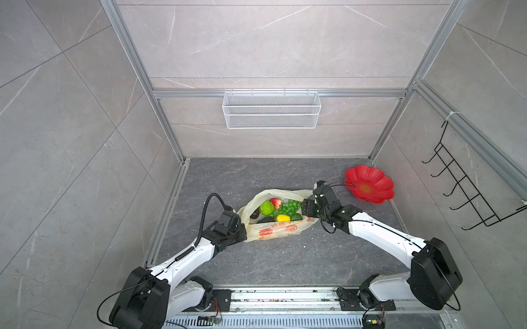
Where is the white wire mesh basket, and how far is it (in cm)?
(247, 113), 90.1 cm
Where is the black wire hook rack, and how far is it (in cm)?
(442, 151), 77.4 cm
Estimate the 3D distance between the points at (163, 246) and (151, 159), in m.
0.409
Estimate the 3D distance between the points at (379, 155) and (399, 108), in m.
0.316
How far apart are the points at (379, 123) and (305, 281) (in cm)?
89.4
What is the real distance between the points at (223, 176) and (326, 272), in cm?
71.4
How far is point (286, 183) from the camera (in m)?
1.109
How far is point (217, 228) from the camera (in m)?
0.679
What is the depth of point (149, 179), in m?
0.941
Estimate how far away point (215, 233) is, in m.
0.641
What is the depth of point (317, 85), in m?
0.930
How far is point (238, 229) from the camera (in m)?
0.787
